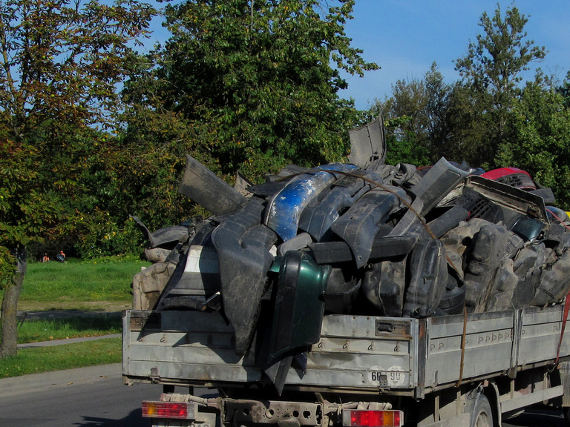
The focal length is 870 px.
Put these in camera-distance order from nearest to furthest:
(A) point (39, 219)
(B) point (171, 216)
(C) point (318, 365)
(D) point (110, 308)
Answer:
(C) point (318, 365), (A) point (39, 219), (B) point (171, 216), (D) point (110, 308)

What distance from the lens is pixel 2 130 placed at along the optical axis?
48.7 feet

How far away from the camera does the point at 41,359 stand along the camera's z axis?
15.7m

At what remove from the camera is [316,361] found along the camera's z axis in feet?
20.1

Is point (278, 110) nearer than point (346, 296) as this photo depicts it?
No

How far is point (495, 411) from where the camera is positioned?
7.48 metres

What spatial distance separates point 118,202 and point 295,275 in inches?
527

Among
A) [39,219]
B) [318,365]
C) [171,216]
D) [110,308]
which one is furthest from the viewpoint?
[110,308]

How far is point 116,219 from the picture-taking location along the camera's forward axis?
1821 centimetres

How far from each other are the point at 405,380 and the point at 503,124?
49.6 metres

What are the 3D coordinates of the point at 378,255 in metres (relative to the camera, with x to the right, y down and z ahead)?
(0.67, 0.30, 6.22)

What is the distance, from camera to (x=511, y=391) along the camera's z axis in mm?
7800

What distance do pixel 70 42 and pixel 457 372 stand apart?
11034mm

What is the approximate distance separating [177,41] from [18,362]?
398 inches

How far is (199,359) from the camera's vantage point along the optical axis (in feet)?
21.5

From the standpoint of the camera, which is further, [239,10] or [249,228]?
[239,10]

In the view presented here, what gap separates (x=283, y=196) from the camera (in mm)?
6820

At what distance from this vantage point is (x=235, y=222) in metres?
6.54

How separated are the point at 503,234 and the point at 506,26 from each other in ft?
182

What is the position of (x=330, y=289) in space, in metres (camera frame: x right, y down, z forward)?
(0.33, 0.55, 6.24)

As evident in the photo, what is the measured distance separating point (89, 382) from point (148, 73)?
8.05 m

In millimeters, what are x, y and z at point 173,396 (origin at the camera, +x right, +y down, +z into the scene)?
(-858, 1414, 6702)
